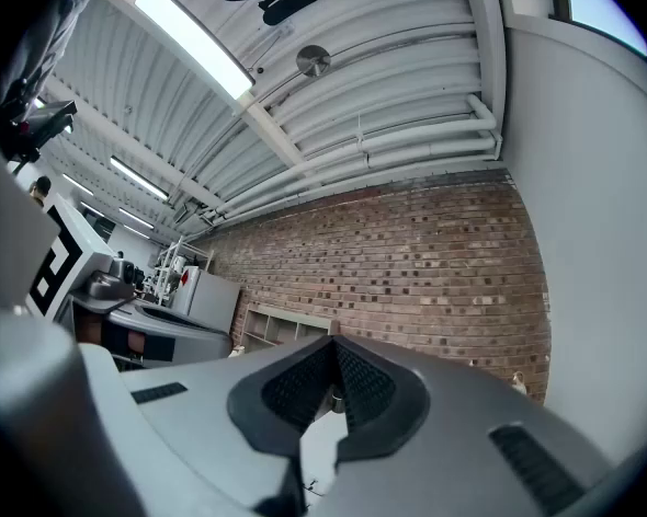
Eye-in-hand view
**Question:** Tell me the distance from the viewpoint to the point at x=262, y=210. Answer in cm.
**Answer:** 216.9 centimeters

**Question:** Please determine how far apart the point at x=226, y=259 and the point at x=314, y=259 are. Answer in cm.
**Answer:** 164.6 centimeters

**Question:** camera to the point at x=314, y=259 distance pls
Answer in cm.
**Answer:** 143.0 centimeters

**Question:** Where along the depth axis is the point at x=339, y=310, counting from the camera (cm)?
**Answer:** 113.9 centimeters

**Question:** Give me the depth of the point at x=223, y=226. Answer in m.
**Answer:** 2.904 meters

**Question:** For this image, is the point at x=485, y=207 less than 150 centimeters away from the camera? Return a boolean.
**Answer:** true

